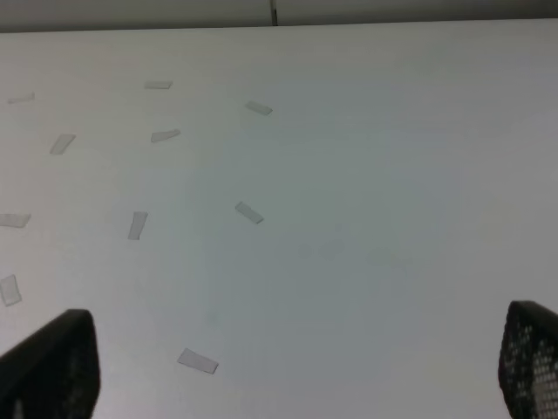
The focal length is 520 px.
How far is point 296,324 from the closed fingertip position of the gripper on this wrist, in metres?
0.27

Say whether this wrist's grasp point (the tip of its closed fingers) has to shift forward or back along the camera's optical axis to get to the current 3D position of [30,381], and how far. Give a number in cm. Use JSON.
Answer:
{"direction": "back", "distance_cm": 2.9}

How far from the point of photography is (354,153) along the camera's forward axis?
1.633ft

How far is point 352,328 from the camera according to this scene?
379mm

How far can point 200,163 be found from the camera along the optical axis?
0.51 m

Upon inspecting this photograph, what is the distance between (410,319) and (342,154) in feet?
0.59

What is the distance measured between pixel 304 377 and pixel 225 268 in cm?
10.9

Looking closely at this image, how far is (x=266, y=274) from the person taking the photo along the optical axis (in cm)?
41.6

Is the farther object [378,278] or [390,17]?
[390,17]

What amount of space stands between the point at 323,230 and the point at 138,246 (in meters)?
0.16

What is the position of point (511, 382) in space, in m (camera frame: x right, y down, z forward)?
(0.051, 0.037, 0.116)

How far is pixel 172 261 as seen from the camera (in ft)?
1.41

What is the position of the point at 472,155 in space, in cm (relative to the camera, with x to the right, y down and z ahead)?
(17.7, -5.2, 47.9)

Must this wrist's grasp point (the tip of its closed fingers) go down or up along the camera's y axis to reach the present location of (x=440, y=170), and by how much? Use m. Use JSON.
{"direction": "up", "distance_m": 0.069}

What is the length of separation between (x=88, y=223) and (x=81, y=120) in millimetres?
157

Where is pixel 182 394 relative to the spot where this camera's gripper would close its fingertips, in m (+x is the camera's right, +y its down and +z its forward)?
(-0.068, 0.091, 0.237)

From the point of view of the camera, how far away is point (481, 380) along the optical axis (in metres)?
0.34

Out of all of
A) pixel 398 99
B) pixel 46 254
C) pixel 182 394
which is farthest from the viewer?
pixel 398 99

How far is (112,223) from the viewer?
46.2 centimetres

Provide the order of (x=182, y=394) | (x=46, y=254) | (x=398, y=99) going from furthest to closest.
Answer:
(x=398, y=99) → (x=46, y=254) → (x=182, y=394)

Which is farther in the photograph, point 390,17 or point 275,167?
point 390,17

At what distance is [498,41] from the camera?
590 millimetres

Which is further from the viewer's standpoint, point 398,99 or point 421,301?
point 398,99

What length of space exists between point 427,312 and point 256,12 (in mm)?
442

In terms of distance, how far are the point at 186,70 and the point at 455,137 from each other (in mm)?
311

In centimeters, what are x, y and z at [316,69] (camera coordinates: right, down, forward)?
(4.4, -16.1, 59.0)

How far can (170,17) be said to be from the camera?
676mm
